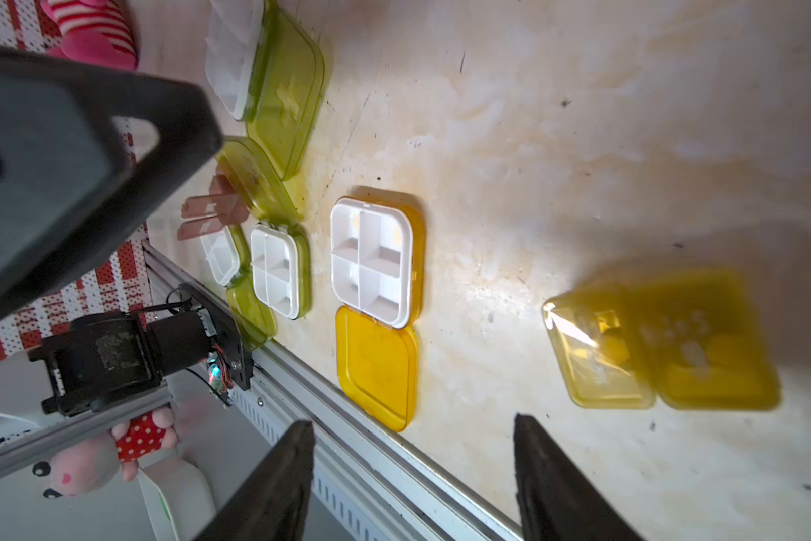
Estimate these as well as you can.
**Question:** Give the two-axis move, ignoring depth, that centers the gripper on the amber box at (661, 344). (in millimetres) Use a full sentence.
**Answer:** Pointing the fingers straight at the amber box at (661, 344) calls for a shift of 78 millimetres to the right and 17 millimetres up.

**Question:** In gripper-forward terms, how far away is the amber box at (661, 344) from the tips in millimetres? Use a full sentence.
**Answer:** The approach depth from the fingertips to the amber box at (661, 344) is about 21 millimetres.

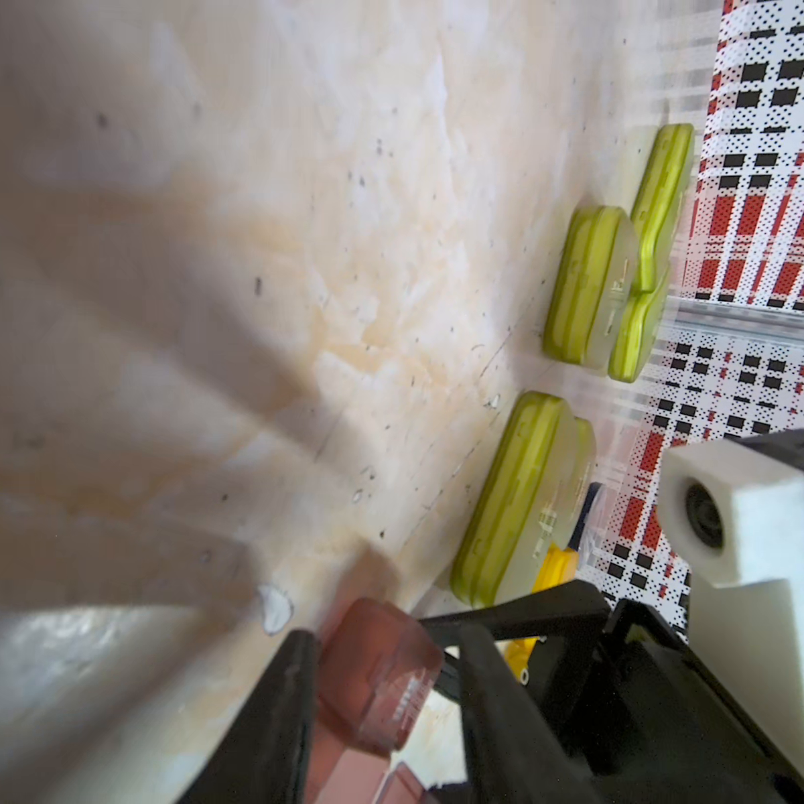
**Question:** Give the two-axis move, ignoring depth, that centers the gripper on the brown pillbox at (375, 689). (in millimetres) Use a full sentence.
**Answer:** Pointing the fingers straight at the brown pillbox at (375, 689) calls for a shift of 2 millimetres to the left and 24 millimetres down.

**Question:** In gripper-forward terms, how far away is the brown pillbox at (375, 689) from the tips in millimetres? Use a full sentence.
**Answer:** The approach depth from the fingertips to the brown pillbox at (375, 689) is about 8 millimetres.

